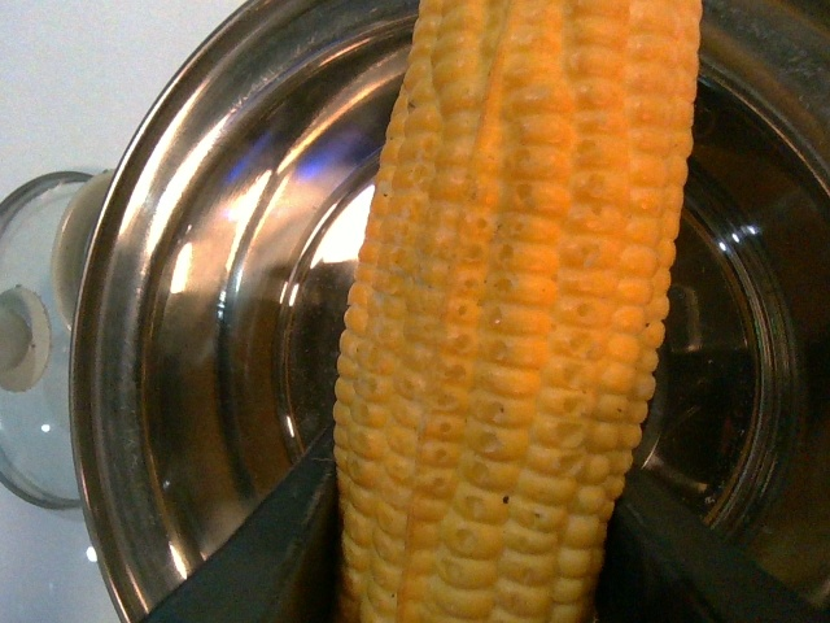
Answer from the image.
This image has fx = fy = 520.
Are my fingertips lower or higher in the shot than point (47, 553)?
In the shot, the fingertips appear higher than point (47, 553).
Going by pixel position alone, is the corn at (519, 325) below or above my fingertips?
The corn at (519, 325) appears above the fingertips in the picture.
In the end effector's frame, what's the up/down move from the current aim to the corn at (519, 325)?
I'd say 36 millimeters up.
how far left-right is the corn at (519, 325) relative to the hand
It comes to 5 millimeters to the right.
